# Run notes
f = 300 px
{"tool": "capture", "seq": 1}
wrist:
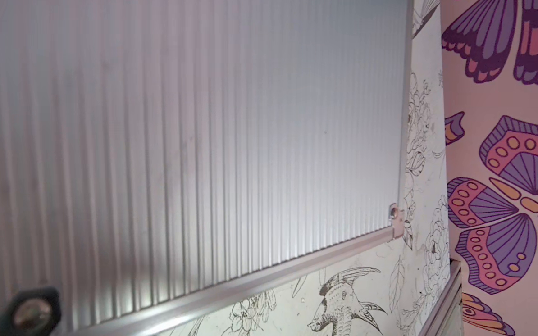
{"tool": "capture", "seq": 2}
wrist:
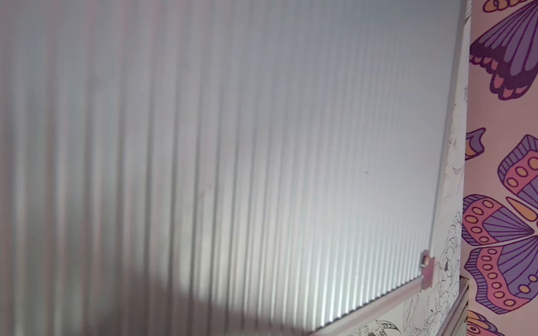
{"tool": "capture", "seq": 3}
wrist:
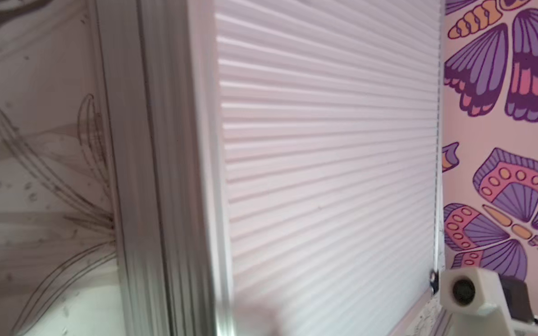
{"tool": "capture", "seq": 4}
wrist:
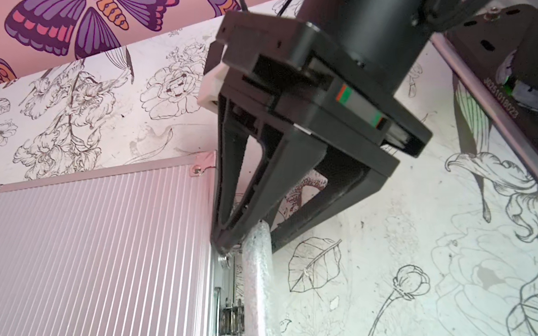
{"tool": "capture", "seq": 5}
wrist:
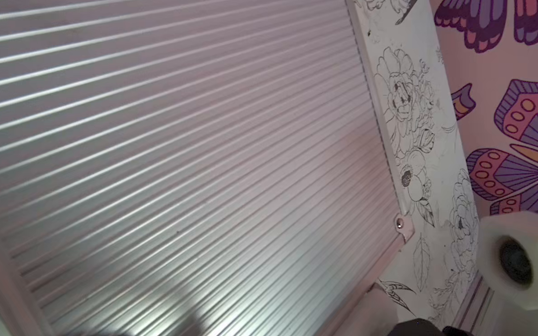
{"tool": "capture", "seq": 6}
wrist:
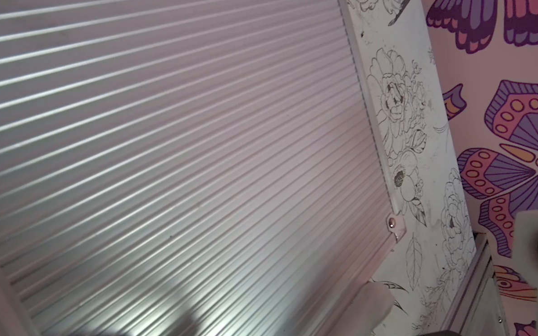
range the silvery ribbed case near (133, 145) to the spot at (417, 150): 36.7cm
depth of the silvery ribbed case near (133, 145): 9.3cm
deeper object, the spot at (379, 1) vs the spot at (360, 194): The spot at (379, 1)
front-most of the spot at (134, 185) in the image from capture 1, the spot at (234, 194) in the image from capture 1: The spot at (134, 185) in the image from capture 1
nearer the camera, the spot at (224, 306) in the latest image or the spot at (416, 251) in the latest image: The spot at (224, 306) in the latest image
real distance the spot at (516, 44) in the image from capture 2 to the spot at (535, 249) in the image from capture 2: 25.2cm
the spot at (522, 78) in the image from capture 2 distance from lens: 42.9cm
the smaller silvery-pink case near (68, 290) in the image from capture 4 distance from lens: 15.9cm
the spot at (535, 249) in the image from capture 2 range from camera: 46.0cm
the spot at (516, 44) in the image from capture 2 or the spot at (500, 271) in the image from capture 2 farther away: The spot at (500, 271) in the image from capture 2
